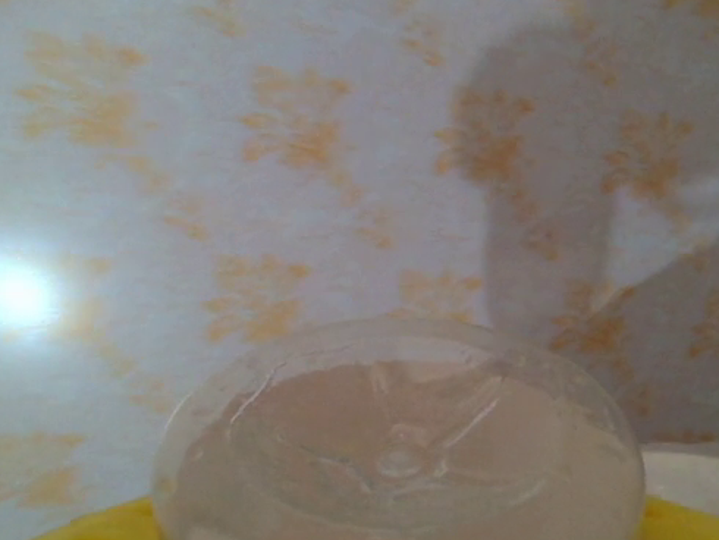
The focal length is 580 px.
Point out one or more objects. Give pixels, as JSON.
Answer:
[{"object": "clear plastic bottle", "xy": [399, 477]}]

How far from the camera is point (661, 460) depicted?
197mm

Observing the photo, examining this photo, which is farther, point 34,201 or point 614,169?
point 614,169

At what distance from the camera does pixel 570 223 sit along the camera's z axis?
306mm

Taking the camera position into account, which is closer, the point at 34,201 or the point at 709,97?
the point at 34,201

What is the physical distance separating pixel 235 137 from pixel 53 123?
78 mm

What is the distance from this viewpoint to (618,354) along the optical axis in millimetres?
328

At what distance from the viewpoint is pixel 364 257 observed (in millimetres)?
296

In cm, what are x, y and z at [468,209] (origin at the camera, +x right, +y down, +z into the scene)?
(5.7, -3.2, 29.7)

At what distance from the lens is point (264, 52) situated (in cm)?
26.8

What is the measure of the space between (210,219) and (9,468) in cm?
16.4

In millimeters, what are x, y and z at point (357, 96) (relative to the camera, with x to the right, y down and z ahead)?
(-1, -82, 277)

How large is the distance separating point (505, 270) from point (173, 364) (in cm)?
18.0

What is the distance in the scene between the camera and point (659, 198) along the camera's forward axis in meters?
0.309

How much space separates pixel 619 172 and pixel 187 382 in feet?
0.836

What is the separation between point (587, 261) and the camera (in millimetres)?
312

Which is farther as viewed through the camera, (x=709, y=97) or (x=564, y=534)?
(x=709, y=97)

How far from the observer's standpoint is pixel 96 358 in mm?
291
